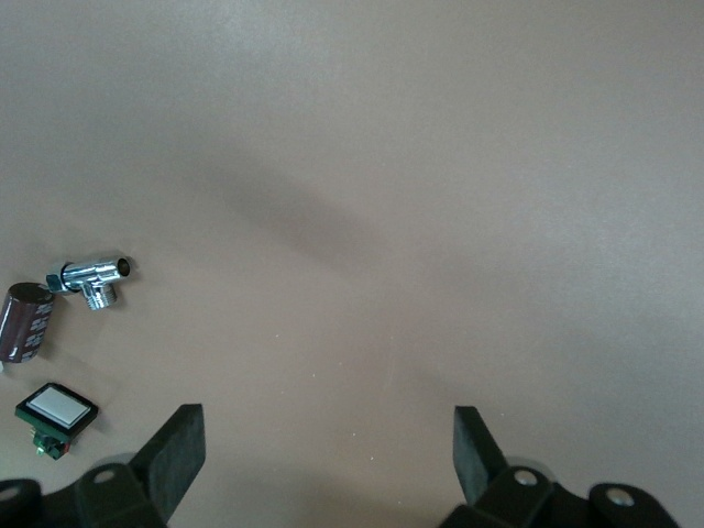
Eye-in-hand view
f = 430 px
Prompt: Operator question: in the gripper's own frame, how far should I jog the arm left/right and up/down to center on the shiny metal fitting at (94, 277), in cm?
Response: left 18.5; up 4.2

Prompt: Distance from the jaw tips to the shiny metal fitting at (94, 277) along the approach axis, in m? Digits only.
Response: 0.155

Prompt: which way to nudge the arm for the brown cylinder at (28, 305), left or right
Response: left

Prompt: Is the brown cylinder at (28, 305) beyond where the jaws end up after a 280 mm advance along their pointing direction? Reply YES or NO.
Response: NO

